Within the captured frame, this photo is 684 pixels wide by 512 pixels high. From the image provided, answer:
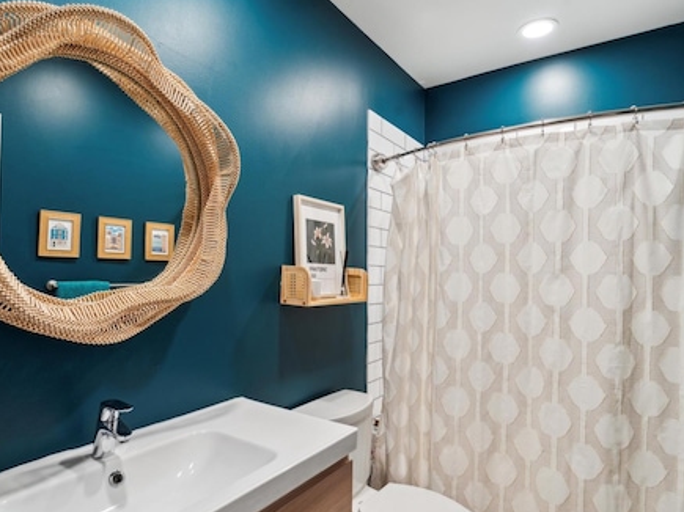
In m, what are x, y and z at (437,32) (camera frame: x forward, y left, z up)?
(2.04, -0.46, 1.08)

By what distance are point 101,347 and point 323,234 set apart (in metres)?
0.94

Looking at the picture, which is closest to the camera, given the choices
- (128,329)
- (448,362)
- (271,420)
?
(128,329)

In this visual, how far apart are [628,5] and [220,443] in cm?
235

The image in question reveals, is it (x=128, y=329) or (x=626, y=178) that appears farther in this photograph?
(x=626, y=178)

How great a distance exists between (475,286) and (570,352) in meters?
0.40

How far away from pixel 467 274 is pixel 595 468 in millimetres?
801

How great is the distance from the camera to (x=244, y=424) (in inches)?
44.4

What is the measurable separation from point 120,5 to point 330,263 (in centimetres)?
108

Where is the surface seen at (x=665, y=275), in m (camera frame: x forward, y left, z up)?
(1.34, -1.05, -0.07)

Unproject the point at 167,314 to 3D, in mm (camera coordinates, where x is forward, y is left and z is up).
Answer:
(1131, 487, -167)

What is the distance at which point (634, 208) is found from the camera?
4.58 feet

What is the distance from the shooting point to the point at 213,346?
49.7 inches

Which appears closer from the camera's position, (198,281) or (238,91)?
(198,281)

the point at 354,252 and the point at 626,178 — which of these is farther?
the point at 354,252

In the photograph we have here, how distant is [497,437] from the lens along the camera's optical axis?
1.57 m

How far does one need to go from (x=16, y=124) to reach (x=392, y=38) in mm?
1746

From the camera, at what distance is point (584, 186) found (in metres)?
1.47

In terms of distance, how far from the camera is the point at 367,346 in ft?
6.67

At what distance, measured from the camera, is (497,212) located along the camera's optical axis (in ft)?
5.31

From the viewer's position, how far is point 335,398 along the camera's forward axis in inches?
66.7

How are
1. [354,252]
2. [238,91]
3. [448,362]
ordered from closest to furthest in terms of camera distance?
[238,91], [448,362], [354,252]

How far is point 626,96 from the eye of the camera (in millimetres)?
2077
